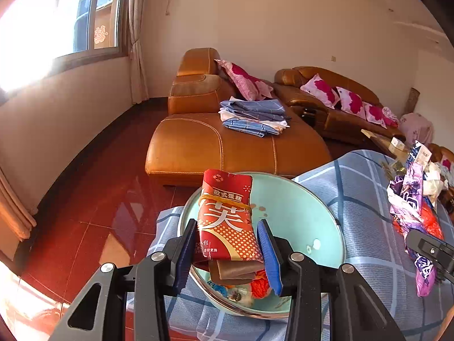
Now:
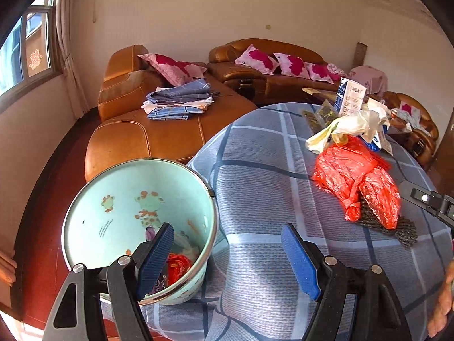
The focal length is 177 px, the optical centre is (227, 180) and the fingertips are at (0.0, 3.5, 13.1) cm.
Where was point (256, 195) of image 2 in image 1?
[369, 230]
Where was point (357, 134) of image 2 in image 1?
[427, 195]
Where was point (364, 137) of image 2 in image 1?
[430, 198]
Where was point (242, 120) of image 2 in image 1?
[345, 161]
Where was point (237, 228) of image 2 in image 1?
[362, 252]
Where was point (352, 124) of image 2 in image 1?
[428, 188]
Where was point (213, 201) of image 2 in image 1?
[339, 229]
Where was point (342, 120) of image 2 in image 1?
[423, 184]
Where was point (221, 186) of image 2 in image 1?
[348, 218]
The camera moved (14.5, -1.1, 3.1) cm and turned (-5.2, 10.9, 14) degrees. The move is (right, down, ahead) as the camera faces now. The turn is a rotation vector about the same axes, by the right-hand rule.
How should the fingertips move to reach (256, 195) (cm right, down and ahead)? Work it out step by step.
In image 1: (369, 230)
Lens distortion: too large to triangulate
Estimated depth ≈ 19.5 cm
Right of the camera ≈ 3.3 cm
Down from the camera ≈ 1.8 cm
Offset = (right, down, depth) - fingertips = (3.3, 1.8, 19.5) - (0.0, 3.5, 13.1) = (3.3, -1.7, 6.4) cm
If I closed now, would that point be between the fingertips? no
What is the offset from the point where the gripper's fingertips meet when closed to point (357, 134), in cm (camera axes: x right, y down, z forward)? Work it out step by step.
In image 1: (427, 195)
Lens distortion: too large to triangulate
Estimated depth ≈ 18.8 cm
Right of the camera ≈ 18.0 cm
Down from the camera ≈ -6.3 cm
Offset = (right, down, depth) - fingertips = (18.0, -6.3, 18.8) - (0.0, 3.5, 13.1) = (18.0, -9.8, 5.7) cm
If I closed now, would that point be between the fingertips? no
